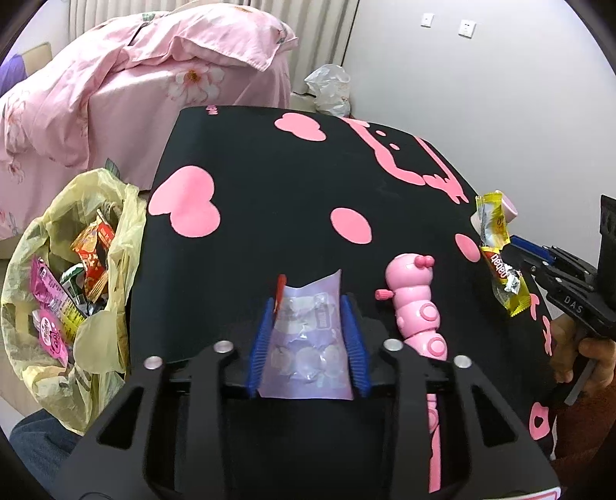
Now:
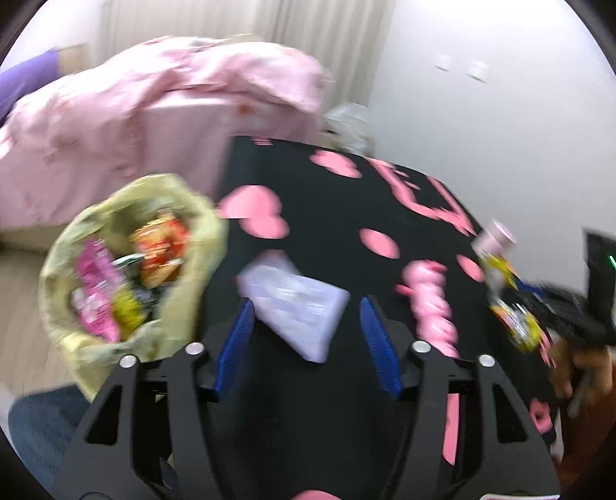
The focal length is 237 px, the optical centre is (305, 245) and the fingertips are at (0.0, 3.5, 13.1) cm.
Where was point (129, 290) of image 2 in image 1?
[76, 307]
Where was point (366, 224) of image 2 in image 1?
[338, 202]
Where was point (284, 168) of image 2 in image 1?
[234, 138]
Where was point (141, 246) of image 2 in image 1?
[81, 255]
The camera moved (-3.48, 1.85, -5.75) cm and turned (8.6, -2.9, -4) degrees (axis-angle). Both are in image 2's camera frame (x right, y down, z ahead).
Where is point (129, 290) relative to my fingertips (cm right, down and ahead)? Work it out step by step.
Same point in image 1: (76, 307)
Lens distortion: too large to triangulate
Depth by eye ≈ 20.4 cm
Right of the camera ≈ -19.3 cm
Down from the camera ≈ 5.0 cm
Offset = (right, down, depth) - fingertips = (-19.3, 5.0, 20.4) - (0.0, 3.5, 13.1) = (-19.3, 1.5, 7.3) cm
Between the fingers? no
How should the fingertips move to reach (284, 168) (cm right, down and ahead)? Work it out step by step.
Same point in image 1: (234, 138)
Lens distortion: too large to triangulate
Depth by eye ≈ 33.3 cm
Right of the camera ≈ -3.0 cm
Down from the camera ≈ -11.3 cm
Offset = (right, down, depth) - fingertips = (-3.0, -11.3, 33.3) - (0.0, 3.5, 13.1) = (-3.0, -14.8, 20.2) cm
Between the fingers? no
